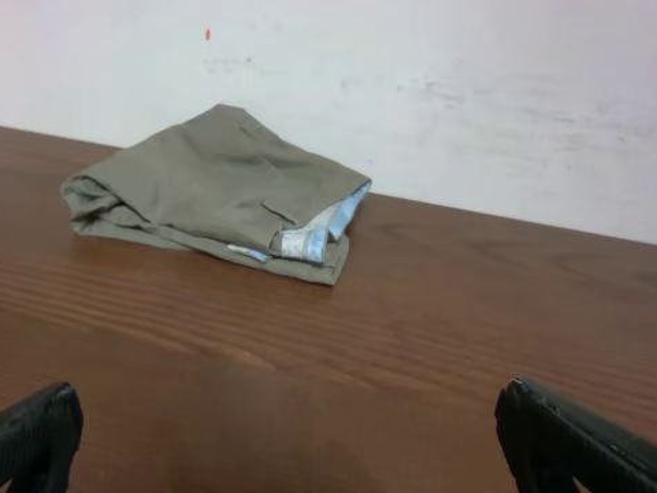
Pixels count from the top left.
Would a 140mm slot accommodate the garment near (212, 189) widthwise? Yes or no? No.
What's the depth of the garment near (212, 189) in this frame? 483mm.
